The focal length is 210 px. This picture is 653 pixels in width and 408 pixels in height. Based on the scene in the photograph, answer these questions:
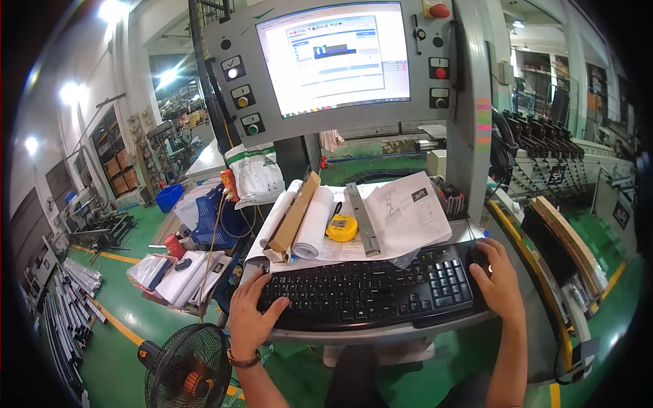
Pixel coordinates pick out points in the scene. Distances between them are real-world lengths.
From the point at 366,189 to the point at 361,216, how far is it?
0.496 feet

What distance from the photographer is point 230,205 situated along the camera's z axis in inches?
43.81

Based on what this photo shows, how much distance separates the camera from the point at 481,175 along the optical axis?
462 millimetres

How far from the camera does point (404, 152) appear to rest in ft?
13.258

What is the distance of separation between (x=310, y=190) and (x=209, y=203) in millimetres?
625

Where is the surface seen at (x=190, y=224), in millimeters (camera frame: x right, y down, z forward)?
(-798, 104, 981)

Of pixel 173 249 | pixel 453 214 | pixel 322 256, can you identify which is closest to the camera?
pixel 322 256

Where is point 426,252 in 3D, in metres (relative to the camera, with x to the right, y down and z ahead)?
(0.195, 0.097, 0.394)

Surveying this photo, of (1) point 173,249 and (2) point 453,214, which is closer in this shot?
(2) point 453,214

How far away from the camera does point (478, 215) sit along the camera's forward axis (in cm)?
51.2

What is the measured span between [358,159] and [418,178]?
3.624 metres

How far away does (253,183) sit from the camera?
2.552ft

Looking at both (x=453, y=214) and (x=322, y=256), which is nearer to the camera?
(x=322, y=256)

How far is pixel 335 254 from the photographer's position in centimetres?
43.5

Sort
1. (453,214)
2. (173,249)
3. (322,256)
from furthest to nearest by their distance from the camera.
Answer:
(173,249) → (453,214) → (322,256)

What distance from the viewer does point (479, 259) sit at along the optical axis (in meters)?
0.333

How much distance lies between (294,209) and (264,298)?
0.209 m

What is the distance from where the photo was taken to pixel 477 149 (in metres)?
0.424

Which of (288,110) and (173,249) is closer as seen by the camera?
(288,110)

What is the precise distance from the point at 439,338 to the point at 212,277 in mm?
1402

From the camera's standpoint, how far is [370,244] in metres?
0.414

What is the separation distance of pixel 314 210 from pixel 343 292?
205 mm

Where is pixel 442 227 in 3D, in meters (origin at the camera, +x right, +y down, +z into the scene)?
(0.203, 0.039, 0.346)
